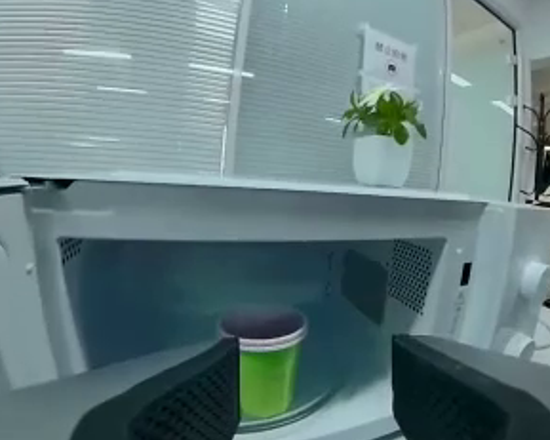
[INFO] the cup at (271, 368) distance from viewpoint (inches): 8.8
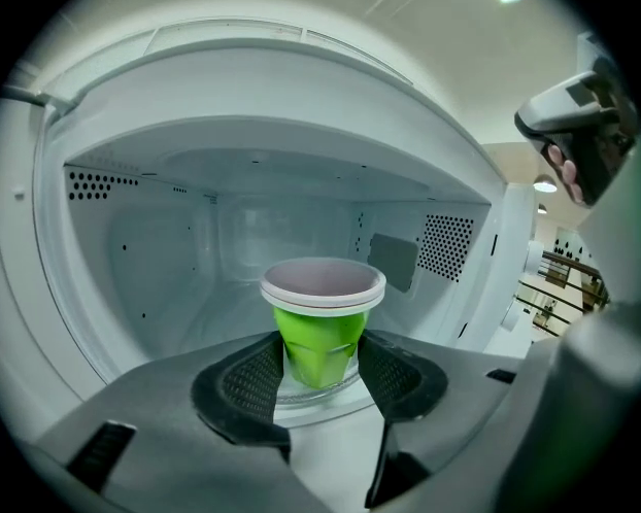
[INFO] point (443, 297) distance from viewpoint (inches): 6.4
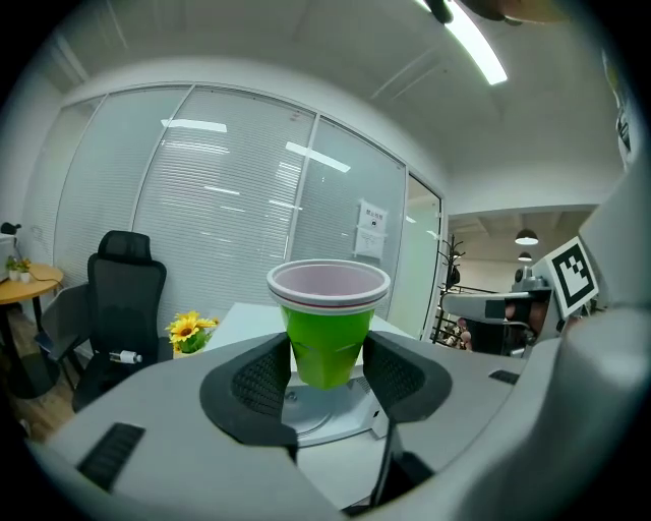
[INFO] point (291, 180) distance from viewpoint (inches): 40.3
